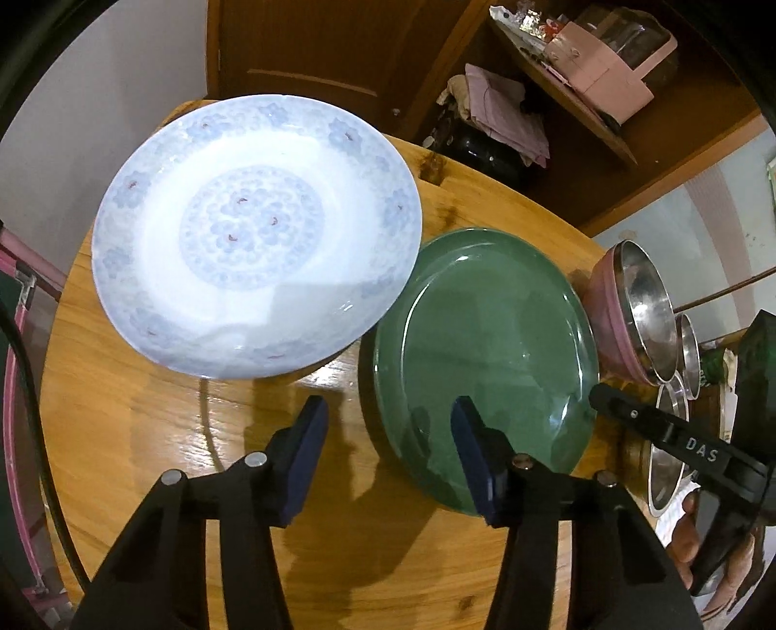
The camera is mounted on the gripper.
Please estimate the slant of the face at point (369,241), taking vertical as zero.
Around 58°.
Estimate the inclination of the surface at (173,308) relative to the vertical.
Around 64°.
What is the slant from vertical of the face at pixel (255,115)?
Around 51°.
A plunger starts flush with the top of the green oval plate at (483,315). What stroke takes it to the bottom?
Around 13mm.
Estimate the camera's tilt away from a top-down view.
Around 25°.
